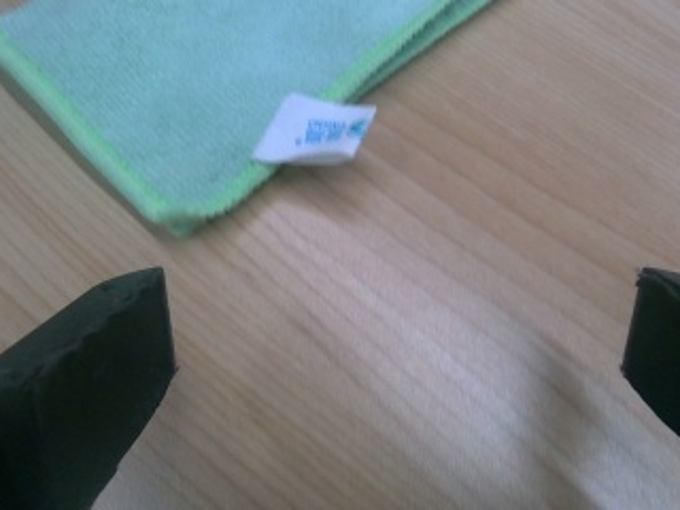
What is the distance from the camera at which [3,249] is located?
0.443 ft

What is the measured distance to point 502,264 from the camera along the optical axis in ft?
0.405

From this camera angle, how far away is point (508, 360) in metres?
0.113

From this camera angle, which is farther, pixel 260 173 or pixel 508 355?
pixel 260 173

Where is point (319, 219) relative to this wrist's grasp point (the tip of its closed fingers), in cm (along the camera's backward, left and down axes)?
(-2.1, 1.8, -1.6)

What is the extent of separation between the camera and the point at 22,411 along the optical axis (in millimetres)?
53

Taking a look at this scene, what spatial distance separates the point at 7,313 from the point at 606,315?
158 mm

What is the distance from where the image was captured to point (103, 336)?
0.214 ft

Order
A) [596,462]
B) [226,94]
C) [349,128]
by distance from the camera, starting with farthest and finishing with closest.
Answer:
[226,94], [349,128], [596,462]

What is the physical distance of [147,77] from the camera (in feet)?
0.500

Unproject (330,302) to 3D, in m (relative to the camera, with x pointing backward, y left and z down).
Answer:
(-0.122, 0.002, 0.013)

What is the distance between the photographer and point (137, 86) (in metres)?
0.151

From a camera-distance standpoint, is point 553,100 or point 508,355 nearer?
point 508,355

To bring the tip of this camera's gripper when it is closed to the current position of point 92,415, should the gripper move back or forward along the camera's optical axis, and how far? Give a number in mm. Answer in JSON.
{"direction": "back", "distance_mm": 49}

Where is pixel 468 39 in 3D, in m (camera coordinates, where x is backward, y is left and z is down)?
(-0.161, -0.046, -0.076)

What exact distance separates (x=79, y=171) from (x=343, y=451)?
0.377 ft

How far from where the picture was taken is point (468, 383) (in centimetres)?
11.1

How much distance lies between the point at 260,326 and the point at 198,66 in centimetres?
9.1

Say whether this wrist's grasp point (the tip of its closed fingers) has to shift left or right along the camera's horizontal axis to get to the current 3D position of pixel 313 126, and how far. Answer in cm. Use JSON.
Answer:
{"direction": "left", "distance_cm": 2.0}

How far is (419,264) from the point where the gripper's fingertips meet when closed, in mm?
16

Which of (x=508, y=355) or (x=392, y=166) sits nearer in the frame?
(x=508, y=355)

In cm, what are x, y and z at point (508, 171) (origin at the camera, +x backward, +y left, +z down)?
(-13.6, -5.1, -2.5)

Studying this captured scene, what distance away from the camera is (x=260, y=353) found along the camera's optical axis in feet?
0.386

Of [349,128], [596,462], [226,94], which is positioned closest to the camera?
[596,462]

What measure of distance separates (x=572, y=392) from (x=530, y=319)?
0.020 m

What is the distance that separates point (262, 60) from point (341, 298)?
86 mm

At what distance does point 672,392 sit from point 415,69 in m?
0.122
